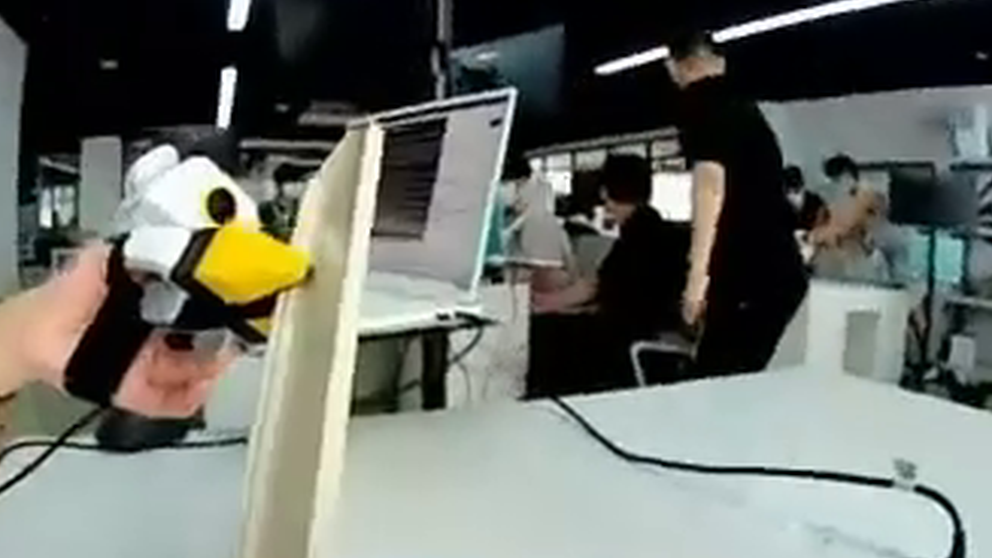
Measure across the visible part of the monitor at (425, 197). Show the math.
True span: about 22.0 cm
Opposite edges: (410, 276), (445, 100)
Span in the image = sqrt((445 - 410)^2 + (276 - 100)^2) = 179 px
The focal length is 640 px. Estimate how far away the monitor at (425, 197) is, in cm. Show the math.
Distance = focal length * true span / span in the image = 640 * 22.0 / 179 = 78.7 cm
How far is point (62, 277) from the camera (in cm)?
30.4
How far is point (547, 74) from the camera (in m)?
1.836
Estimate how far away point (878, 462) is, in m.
0.532
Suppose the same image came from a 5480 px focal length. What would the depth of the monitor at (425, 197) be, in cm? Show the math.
Distance = focal length * true span / span in the image = 5480 * 22.0 / 179 = 673.5 cm
